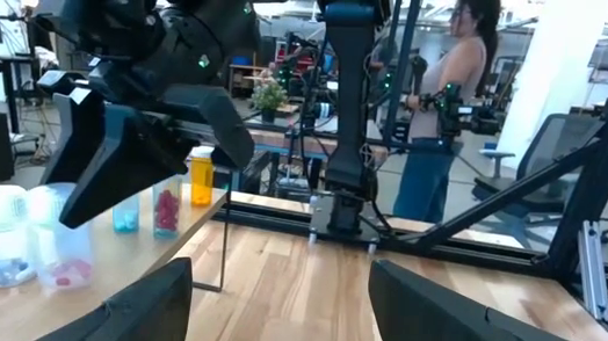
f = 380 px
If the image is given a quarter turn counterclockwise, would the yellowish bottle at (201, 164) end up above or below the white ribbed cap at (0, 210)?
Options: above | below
above
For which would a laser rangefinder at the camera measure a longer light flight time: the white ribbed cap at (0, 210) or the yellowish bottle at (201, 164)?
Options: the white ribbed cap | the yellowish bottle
the yellowish bottle
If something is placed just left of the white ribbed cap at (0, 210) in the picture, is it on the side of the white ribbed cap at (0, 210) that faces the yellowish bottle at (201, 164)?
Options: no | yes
no
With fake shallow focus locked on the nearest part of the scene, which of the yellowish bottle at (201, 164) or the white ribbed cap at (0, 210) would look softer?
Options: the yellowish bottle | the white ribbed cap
the yellowish bottle
